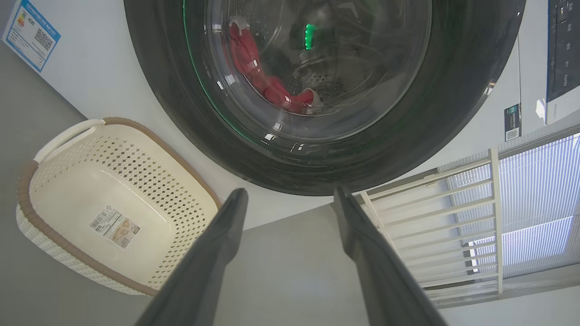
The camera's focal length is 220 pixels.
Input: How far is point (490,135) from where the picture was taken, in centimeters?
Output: 33.0 centimeters
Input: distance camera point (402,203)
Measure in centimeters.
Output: 161.3 centimeters
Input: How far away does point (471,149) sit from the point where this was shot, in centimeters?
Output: 35.1 centimeters
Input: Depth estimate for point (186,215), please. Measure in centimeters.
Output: 52.9 centimeters
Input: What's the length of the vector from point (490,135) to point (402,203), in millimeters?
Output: 1408 millimeters
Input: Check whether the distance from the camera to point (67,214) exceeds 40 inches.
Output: no
